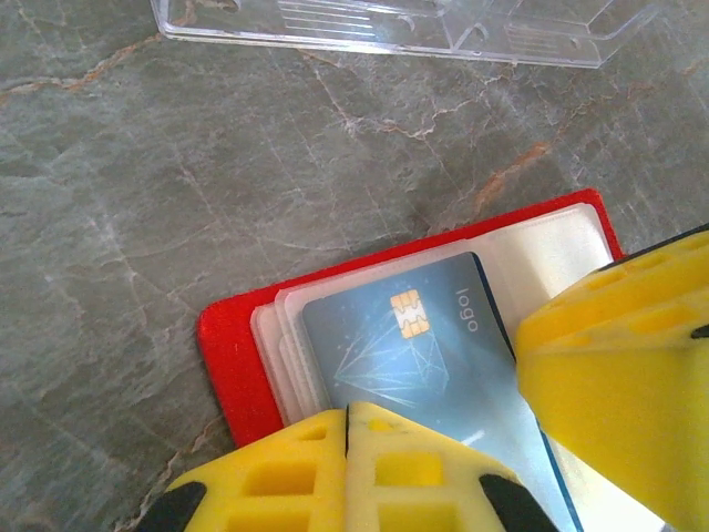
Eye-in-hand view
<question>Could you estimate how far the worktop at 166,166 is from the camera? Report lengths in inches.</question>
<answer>About 4.0in.</answer>
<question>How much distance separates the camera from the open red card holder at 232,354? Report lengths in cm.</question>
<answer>About 9.4cm.</answer>
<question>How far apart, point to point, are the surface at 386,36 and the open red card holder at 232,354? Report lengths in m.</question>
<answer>About 0.114m.</answer>
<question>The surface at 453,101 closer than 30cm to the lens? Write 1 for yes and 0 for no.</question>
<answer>1</answer>
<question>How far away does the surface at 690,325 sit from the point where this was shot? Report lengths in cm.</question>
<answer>About 7.4cm.</answer>
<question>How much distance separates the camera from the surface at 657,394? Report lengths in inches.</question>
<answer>About 2.8in.</answer>
